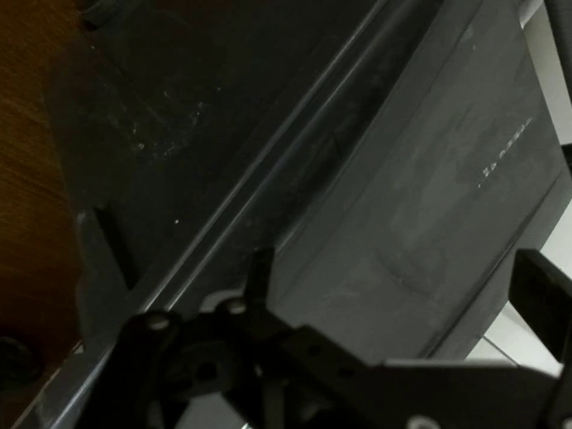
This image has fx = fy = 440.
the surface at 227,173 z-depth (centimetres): 35.9
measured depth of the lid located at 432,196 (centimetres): 43.5
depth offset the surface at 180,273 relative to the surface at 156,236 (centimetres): -13.2
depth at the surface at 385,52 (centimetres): 33.4
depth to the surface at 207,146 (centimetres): 48.1
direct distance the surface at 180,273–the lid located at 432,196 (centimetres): 25.5
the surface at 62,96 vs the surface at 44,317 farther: surface at 44,317
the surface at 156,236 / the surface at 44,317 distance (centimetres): 140.0
